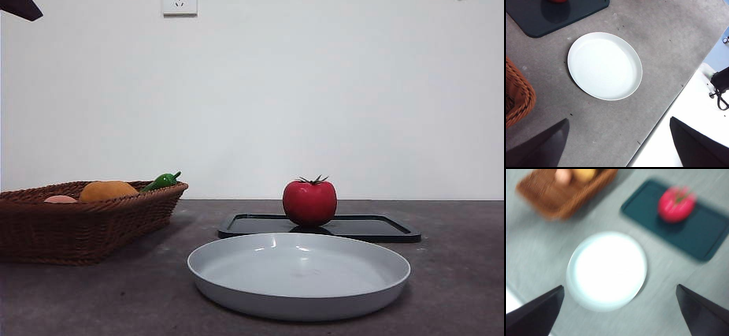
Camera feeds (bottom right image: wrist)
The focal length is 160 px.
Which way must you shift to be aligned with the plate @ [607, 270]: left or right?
left
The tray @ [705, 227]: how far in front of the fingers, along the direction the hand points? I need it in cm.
28.4 cm
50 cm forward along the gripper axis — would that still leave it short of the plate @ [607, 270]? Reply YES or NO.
NO
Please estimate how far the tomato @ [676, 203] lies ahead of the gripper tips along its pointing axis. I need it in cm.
27.4 cm
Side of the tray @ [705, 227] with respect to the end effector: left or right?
right
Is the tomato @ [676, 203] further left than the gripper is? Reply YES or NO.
NO
